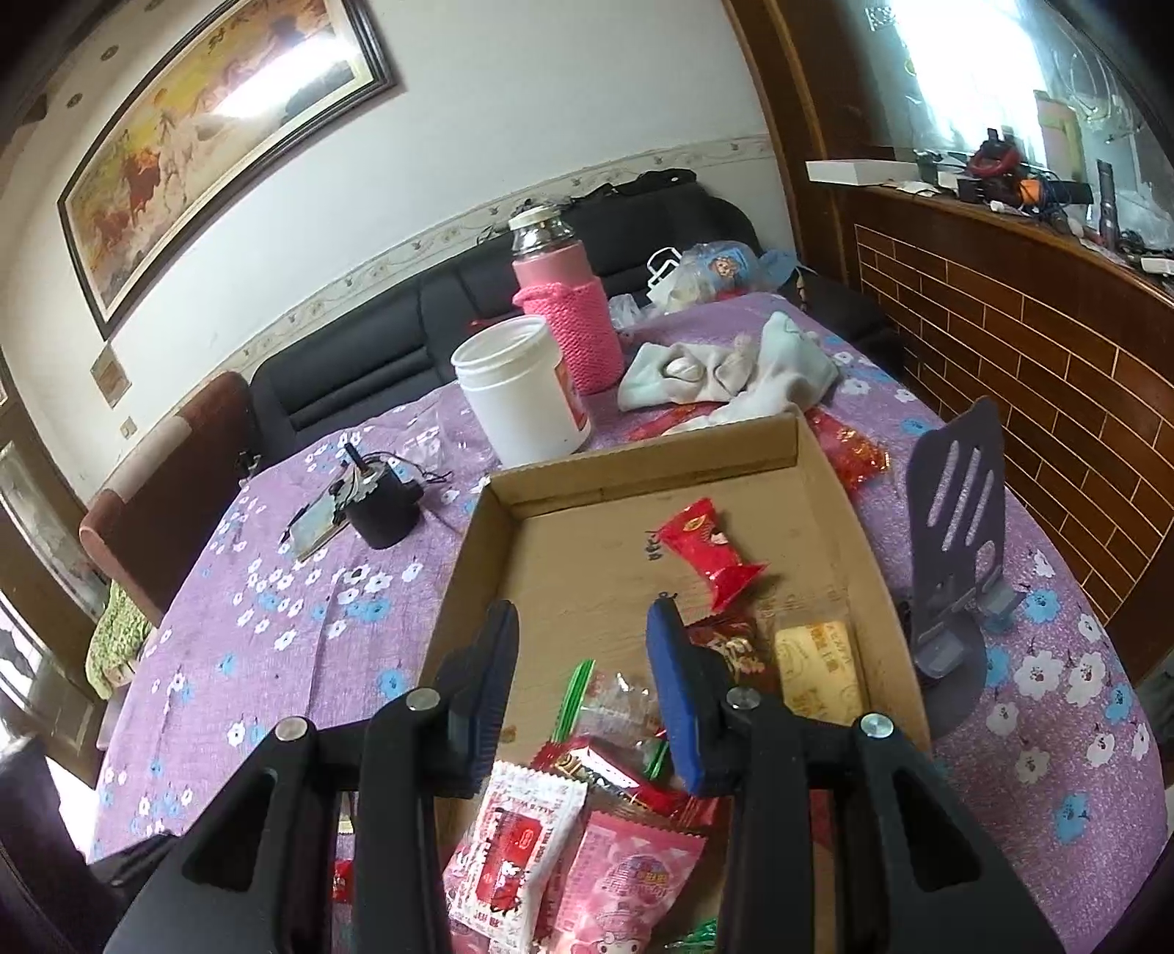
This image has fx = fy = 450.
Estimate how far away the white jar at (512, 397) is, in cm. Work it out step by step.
Real size ≈ 7.9 cm
Opposite edges: (476, 415), (568, 371)
Size in the image = √((568 − 476)² + (415 − 371)²) = 102 px
Depth = focal length × real size / size in the image = 450 × 7.9 / 102 = 34.9 cm
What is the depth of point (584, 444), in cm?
37.3
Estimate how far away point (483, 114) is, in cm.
108.1
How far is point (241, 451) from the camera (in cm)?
137.9
